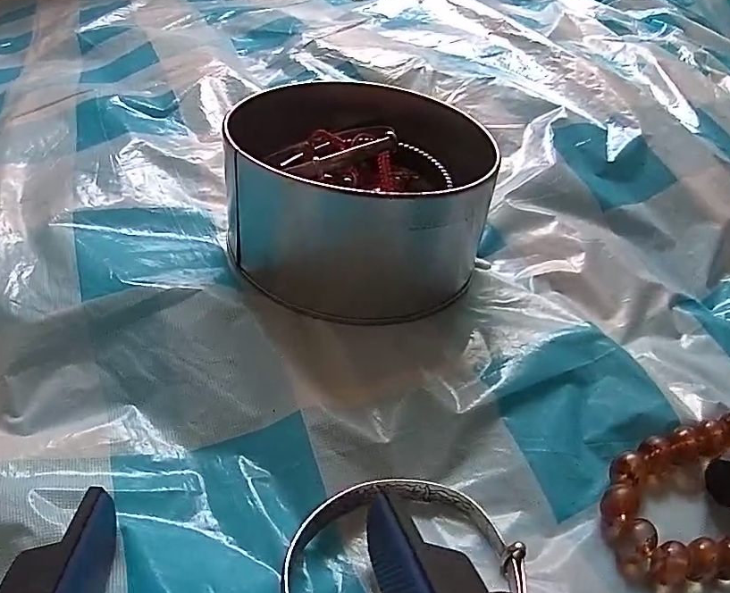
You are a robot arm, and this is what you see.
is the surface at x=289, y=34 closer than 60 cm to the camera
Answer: Yes
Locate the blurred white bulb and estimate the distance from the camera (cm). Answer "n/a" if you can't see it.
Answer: n/a
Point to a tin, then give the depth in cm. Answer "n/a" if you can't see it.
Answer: x=356, y=245, 16.5 cm
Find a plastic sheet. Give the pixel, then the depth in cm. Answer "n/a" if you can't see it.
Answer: x=151, y=351, 15.6 cm
